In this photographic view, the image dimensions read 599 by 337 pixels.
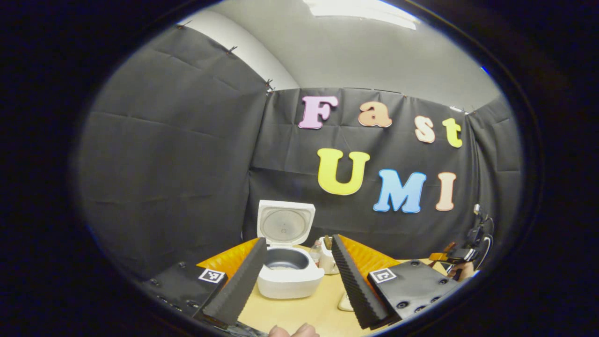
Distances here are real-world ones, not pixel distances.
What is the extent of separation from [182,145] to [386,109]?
138.3 cm

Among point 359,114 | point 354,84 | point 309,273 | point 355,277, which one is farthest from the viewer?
point 354,84

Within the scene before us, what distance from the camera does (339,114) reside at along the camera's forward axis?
1057 mm

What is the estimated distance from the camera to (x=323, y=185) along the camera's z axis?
3.343 feet

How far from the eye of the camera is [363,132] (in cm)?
97.6

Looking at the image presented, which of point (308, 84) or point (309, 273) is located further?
point (308, 84)

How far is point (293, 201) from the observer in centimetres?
107.0

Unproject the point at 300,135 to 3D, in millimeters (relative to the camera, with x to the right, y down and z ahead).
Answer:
(-1, -309, 1132)

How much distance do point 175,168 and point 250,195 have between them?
665mm

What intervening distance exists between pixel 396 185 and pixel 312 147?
67.8 cm

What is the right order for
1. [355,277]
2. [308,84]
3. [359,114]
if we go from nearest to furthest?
[355,277] → [359,114] → [308,84]

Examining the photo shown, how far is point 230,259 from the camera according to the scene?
0.295 feet

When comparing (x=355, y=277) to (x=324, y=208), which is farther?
(x=324, y=208)

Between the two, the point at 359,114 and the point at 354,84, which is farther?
the point at 354,84

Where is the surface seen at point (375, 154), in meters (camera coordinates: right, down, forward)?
(0.515, -0.127, 0.929)

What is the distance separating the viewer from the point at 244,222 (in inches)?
44.36

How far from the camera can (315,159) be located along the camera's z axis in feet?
3.502

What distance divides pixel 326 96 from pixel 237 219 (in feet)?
4.410

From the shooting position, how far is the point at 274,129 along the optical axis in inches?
47.48

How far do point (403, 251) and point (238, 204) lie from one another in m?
1.351

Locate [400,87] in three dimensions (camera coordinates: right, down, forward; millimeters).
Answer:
(2105, -1990, 2148)

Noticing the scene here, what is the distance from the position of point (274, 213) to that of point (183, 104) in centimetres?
83.1

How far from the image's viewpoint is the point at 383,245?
85.1cm
